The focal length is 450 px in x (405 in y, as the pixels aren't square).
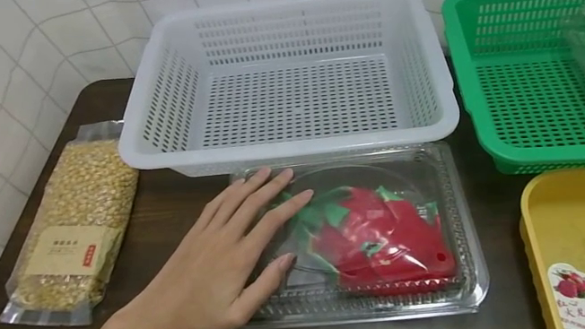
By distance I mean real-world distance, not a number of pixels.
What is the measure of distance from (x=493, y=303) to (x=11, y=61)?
589 mm

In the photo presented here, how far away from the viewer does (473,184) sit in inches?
19.23

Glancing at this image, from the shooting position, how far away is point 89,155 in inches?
22.04

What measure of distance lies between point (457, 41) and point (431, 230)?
0.237 meters

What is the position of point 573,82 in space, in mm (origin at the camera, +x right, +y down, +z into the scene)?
(355, -114, 536)

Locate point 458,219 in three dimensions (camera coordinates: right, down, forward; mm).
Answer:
(142, 52, 386)

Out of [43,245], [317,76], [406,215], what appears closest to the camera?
[406,215]

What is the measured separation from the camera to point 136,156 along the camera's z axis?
466mm

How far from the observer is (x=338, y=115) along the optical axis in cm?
57.2

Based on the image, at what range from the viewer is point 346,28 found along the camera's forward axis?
1.954ft

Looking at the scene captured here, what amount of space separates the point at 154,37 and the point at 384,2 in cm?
30.5

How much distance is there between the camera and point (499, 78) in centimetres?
55.8

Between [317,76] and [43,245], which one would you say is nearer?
[43,245]

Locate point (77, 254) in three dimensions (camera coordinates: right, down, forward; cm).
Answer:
(-21.9, 10.0, 49.1)

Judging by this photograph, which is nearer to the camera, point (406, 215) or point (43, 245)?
point (406, 215)

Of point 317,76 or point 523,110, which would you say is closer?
point 523,110

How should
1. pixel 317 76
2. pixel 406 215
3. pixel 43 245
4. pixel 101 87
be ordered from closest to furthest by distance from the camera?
1. pixel 406 215
2. pixel 43 245
3. pixel 317 76
4. pixel 101 87

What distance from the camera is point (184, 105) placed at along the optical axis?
0.587m

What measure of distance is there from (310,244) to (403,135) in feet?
0.472

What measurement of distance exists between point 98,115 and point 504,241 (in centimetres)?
57.2

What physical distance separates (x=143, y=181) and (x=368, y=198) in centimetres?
30.2

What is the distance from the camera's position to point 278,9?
0.582 meters

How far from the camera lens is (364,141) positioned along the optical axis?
1.451ft
